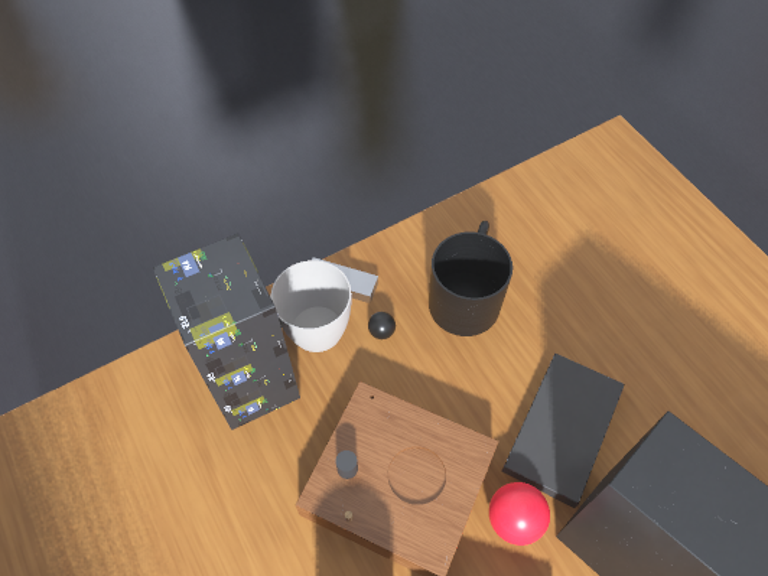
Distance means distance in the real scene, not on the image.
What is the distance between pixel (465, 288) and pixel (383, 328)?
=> about 110 millimeters
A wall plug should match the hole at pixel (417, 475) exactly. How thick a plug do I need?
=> about 53 millimeters
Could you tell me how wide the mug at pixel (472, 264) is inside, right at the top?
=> about 76 millimeters
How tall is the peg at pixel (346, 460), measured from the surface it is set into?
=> about 24 millimeters
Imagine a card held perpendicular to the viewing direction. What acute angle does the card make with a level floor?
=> about 31°
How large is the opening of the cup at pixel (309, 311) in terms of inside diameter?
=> about 76 millimeters
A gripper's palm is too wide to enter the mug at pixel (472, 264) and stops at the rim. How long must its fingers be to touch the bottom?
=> about 73 millimeters
